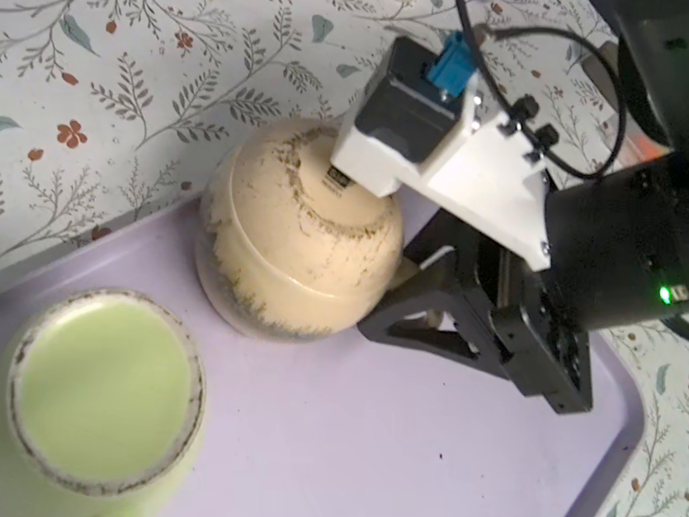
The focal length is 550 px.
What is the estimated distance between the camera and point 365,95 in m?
0.212

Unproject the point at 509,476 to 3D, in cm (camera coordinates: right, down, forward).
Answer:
(9.2, 11.8, 34.6)

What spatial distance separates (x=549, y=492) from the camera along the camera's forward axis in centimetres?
35.5

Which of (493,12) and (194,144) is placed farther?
(493,12)

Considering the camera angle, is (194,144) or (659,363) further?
(659,363)

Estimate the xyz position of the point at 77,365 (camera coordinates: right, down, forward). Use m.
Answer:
(-0.078, 0.029, 0.153)

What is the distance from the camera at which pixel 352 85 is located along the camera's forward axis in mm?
421

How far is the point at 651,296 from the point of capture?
0.728 feet

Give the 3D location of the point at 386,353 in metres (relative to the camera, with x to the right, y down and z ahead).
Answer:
(0.022, 0.052, 0.336)

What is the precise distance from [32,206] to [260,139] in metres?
0.126

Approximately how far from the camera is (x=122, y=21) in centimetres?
33.8

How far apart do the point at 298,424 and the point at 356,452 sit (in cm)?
3.5

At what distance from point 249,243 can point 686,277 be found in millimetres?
158

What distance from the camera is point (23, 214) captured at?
0.856 feet

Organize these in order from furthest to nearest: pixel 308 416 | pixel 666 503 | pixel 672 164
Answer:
pixel 666 503
pixel 308 416
pixel 672 164

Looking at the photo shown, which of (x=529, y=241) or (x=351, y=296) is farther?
(x=351, y=296)

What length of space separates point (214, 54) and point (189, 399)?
0.871 feet

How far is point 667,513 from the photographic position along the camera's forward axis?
0.401 m

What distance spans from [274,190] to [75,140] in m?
0.139

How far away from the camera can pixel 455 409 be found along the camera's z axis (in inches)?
13.58

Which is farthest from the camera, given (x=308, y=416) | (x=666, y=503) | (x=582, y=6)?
(x=582, y=6)

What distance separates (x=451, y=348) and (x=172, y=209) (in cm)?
15.9

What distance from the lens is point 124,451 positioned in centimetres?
15.1
